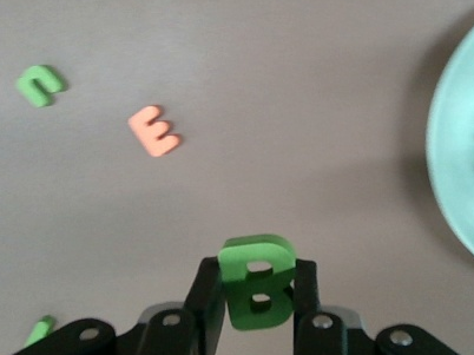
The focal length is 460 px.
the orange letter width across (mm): 24
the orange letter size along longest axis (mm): 34
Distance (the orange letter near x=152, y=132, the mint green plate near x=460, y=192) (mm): 204
